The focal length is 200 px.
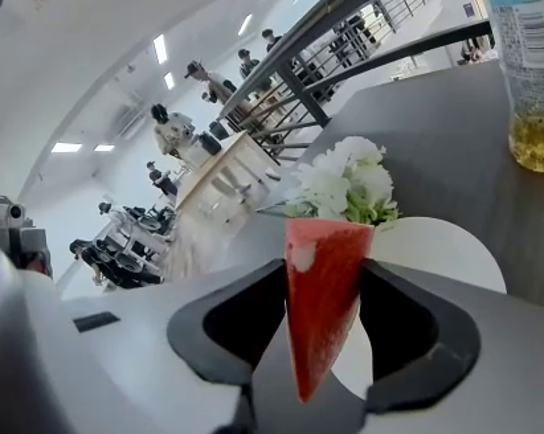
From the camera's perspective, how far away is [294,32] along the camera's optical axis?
479 mm

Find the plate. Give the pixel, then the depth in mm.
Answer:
(442, 244), 126 mm

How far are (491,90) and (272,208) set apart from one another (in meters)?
0.419

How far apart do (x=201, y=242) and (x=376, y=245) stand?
3.345 m

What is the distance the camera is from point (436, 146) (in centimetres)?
17.8

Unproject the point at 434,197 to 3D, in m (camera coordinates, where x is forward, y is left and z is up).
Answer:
(0.156, -0.158, 0.011)

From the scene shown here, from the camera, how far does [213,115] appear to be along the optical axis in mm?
5672

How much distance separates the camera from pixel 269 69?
768mm

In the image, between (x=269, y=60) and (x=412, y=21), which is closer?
(x=269, y=60)

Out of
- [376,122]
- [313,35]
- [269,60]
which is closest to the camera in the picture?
[376,122]

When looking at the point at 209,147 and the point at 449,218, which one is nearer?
the point at 449,218

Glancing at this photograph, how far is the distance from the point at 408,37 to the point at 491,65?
451.3 cm

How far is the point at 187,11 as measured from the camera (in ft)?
4.898

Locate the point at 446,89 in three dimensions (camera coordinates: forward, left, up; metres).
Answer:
(0.196, -0.274, 0.194)

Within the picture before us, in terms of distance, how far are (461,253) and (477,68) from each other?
33.0 centimetres

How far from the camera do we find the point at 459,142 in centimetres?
15.2

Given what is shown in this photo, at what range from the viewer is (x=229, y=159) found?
4.990 ft

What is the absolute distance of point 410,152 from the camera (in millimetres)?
205
